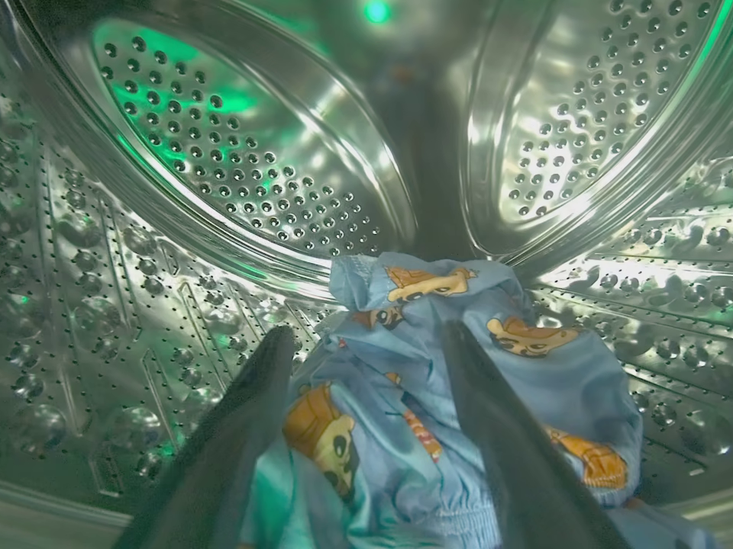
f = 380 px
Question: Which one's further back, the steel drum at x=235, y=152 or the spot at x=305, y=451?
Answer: The steel drum at x=235, y=152.

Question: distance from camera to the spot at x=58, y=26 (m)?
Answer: 0.247 meters.

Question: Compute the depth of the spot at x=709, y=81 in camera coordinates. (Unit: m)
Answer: 0.258 meters.

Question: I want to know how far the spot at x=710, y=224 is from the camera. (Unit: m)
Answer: 0.255 meters.

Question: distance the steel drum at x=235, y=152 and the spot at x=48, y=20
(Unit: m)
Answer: 0.145 meters.

